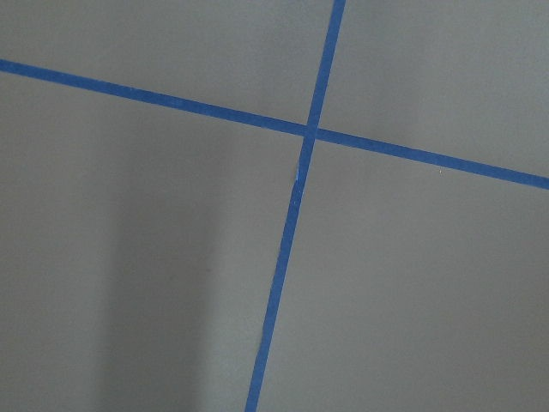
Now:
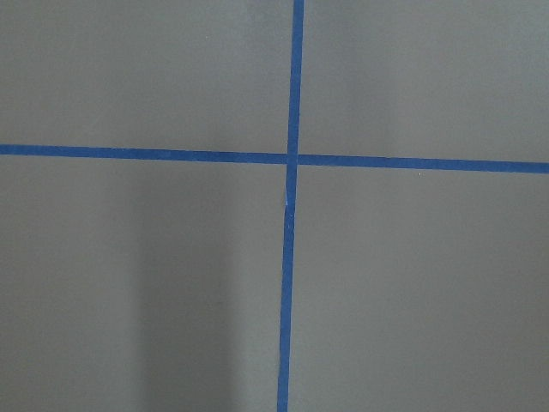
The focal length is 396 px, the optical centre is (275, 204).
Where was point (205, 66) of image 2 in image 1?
[235, 14]
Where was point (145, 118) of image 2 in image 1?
[160, 59]
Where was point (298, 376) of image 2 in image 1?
[277, 358]
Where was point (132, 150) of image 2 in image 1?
[140, 91]
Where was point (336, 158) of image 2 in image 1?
[357, 139]
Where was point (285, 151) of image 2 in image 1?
[305, 122]
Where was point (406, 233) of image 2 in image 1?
[414, 230]
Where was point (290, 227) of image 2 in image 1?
[296, 203]
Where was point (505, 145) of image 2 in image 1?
[532, 157]
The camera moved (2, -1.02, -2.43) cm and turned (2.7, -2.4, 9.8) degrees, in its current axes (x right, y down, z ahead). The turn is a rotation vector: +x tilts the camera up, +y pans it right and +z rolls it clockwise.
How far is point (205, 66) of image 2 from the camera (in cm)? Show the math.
Same point in image 1: (235, 14)
Lens distortion: small
Corrected for the turn = (235, 14) rotated by (-2.7, 2.4, -9.8) degrees = (223, 45)
Parallax in y = 45 - 66 = -21 px
Pixels from centre = 45 - 204 = -159 px
Depth = (focal length * move down - pixels from centre * move ahead) / parallax = (396 * (-1.02) - (-159) * (-2.43)) / (-21) = (-403.92 - 386.37) / (-21) = -790.29 / (-21) = 37.6 cm
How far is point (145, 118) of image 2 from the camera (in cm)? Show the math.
Same point in image 1: (160, 59)
Lens distortion: small
Corrected for the turn = (160, 59) rotated by (-2.7, 2.4, -9.8) degrees = (159, 101)
Parallax in y = 101 - 118 = -17 px
Pixels from centre = 101 - 204 = -103 px
Depth = (focal length * move down - pixels from centre * move ahead) / parallax = (396 * (-1.02) - (-103) * (-2.43)) / (-17) = (-403.92 - 250.29) / (-17) = -654.21 / (-17) = 38.5 cm
